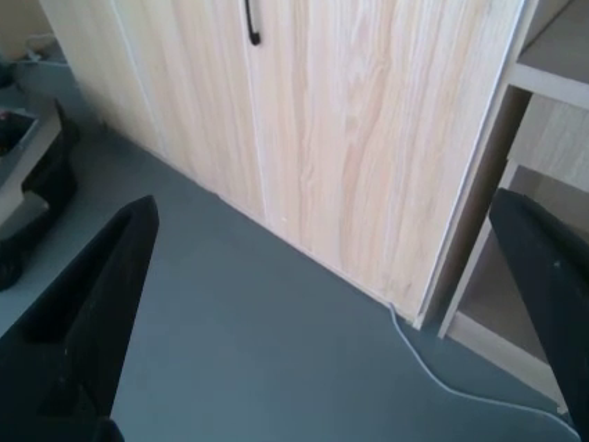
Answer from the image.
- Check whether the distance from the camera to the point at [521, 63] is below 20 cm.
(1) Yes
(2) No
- 2
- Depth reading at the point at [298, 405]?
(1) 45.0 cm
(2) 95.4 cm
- 2
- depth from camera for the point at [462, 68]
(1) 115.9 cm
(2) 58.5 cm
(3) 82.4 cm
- 2
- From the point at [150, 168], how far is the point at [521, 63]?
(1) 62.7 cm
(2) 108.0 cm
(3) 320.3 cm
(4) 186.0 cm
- 2
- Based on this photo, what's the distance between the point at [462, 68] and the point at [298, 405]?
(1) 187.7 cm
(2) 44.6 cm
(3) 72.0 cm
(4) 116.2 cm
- 3
